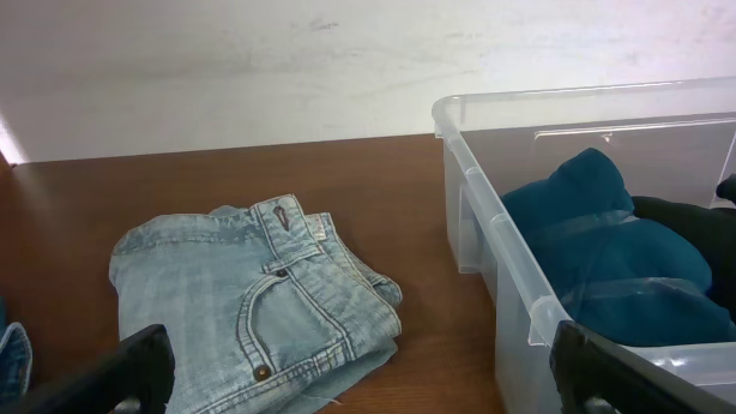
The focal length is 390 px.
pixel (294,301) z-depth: 29.1 cm
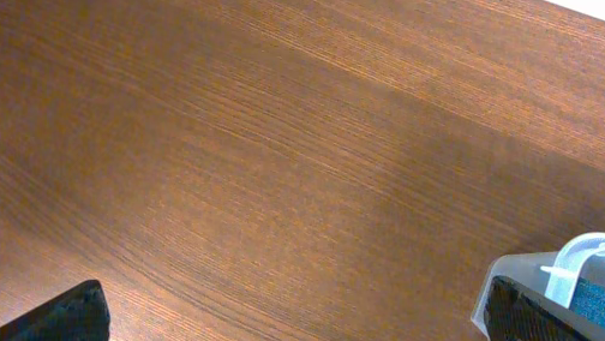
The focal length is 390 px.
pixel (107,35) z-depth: 41.5 cm
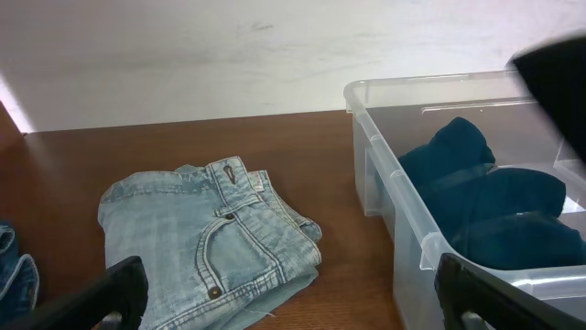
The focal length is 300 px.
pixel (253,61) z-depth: 56.5 cm
